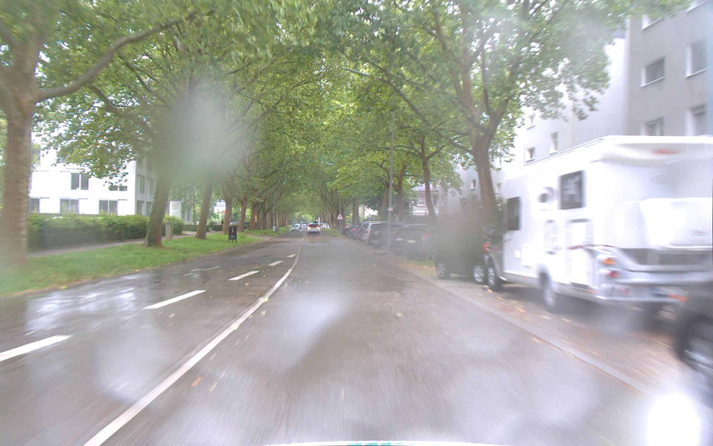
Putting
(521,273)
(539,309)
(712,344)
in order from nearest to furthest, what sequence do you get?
(712,344) < (539,309) < (521,273)

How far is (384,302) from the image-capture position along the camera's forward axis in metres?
12.2

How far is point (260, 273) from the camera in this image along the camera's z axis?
65.2 feet

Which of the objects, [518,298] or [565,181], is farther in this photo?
[518,298]

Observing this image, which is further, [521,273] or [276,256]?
[276,256]

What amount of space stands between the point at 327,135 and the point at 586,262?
41.3 metres

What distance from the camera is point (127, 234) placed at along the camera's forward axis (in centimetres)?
4280

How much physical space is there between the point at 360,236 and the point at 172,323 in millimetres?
41052

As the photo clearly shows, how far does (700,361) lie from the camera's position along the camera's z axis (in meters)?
5.47

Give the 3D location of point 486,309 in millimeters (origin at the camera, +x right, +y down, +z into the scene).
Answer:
(2360, 1627, 11398)

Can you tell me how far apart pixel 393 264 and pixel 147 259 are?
35.6 feet

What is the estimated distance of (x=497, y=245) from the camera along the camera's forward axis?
13.9 metres

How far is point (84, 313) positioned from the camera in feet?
36.5

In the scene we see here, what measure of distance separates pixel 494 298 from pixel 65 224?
89.0ft

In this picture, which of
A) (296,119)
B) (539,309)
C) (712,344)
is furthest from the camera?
(296,119)

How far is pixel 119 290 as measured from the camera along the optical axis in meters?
14.9

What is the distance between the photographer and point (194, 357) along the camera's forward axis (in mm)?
7109

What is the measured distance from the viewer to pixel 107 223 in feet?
130

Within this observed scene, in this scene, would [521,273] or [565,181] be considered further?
[521,273]

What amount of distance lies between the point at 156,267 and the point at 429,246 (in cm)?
1063

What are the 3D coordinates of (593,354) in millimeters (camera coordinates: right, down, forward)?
(2838, 1575, 7344)

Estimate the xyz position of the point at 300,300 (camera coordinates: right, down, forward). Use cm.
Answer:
(-131, 162, 1264)

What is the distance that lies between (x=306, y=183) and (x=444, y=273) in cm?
6149
